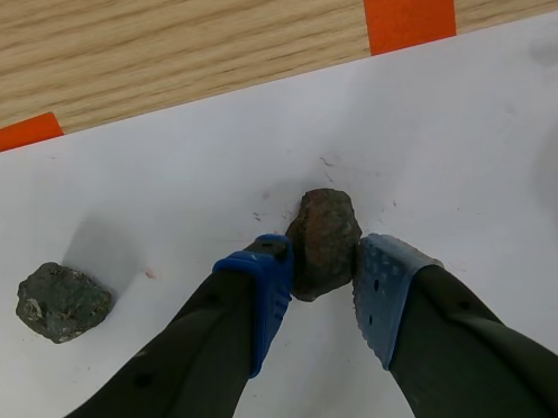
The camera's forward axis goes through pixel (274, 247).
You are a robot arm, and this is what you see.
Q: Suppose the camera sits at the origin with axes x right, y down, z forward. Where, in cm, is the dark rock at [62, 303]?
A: -5.7, 1.5, 11.8
